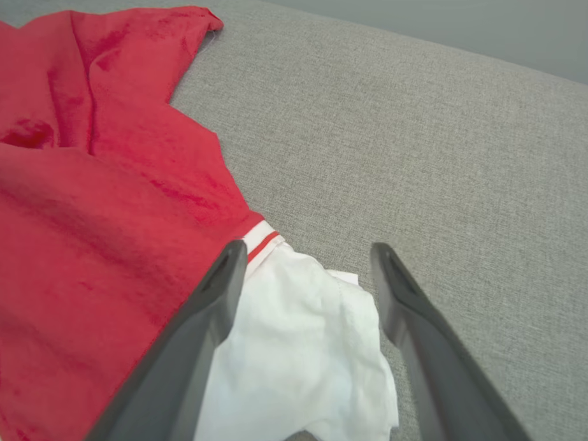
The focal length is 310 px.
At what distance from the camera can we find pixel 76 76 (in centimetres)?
22.1

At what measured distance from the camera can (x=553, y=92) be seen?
276 mm

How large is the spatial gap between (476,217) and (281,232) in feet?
0.421

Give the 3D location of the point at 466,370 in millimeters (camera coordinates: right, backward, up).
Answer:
(36, -64, -31)

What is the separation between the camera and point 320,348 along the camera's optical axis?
156 millimetres

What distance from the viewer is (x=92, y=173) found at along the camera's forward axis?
0.557 ft

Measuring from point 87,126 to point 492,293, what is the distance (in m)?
0.279

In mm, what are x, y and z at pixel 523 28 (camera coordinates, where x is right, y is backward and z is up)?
(308, -403, 257)

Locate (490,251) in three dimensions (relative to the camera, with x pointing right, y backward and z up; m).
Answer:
(0.123, -0.193, -0.019)

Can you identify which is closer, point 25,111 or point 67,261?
point 67,261

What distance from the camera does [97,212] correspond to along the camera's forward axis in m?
0.161

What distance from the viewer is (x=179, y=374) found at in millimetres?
61

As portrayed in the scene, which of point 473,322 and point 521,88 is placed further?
point 521,88

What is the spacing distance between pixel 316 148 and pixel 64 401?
0.204 m

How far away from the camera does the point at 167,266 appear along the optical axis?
158mm

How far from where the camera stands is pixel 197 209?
7.47 inches

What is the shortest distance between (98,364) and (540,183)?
299 millimetres

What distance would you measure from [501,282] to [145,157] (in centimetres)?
23.6

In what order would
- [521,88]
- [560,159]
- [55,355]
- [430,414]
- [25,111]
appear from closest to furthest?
[430,414] < [55,355] < [25,111] < [560,159] < [521,88]

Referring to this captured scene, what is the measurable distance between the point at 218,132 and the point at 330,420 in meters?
0.193

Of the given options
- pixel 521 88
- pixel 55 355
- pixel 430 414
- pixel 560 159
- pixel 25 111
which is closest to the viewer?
pixel 430 414

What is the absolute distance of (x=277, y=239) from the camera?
0.578 ft

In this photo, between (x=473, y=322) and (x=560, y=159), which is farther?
(x=560, y=159)
